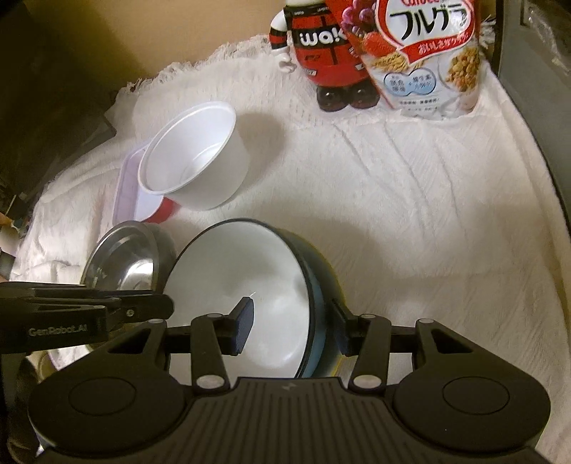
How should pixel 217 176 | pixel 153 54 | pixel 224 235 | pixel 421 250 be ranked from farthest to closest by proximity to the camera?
pixel 153 54 > pixel 217 176 > pixel 421 250 > pixel 224 235

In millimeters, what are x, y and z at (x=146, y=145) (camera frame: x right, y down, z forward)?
(-264, -177, 422)

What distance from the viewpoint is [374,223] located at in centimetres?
25.6

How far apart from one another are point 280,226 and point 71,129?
49.5cm

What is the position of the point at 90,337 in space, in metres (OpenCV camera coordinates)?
(-0.104, 0.051, 0.105)

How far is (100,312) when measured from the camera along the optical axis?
0.113 metres

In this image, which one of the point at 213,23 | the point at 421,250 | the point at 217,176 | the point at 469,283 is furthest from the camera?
the point at 213,23

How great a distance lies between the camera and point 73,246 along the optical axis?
0.415 meters

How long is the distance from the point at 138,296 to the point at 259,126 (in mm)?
305

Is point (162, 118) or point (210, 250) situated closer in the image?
point (210, 250)

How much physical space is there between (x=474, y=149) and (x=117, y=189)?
0.534 metres

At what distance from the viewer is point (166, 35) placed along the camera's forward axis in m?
0.334

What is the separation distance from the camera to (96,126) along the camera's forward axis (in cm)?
37.6

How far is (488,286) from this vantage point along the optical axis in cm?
18.9

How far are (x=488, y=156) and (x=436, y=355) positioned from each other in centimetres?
28.7

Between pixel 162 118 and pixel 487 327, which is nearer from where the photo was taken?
pixel 487 327

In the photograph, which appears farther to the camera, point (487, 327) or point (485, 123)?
point (485, 123)

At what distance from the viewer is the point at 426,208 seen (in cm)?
24.1

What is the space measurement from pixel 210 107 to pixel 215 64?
0.458ft

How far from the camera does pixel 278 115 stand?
0.369 metres

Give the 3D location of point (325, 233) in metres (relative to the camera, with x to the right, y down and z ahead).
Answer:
(0.038, -0.007, 0.270)

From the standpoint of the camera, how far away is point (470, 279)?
0.653 ft

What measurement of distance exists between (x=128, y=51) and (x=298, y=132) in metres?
0.402
